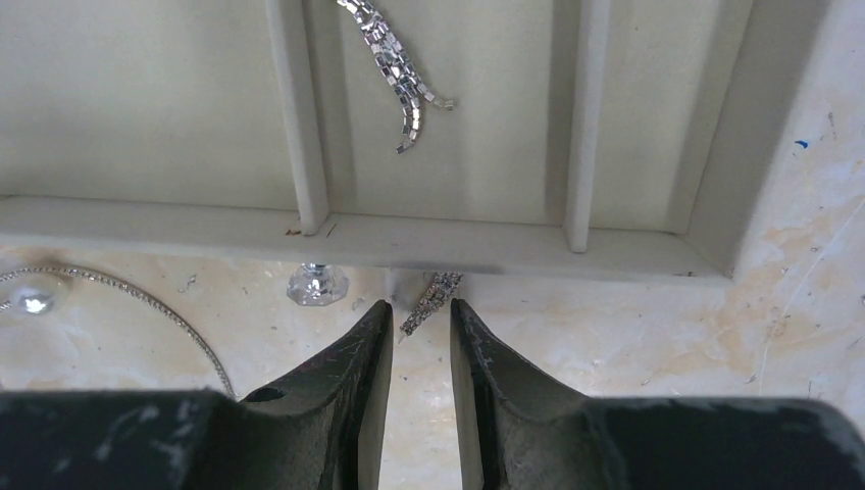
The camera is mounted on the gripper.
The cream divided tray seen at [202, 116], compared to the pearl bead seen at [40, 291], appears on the right side in the image.
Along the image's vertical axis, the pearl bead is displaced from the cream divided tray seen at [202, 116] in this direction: down.
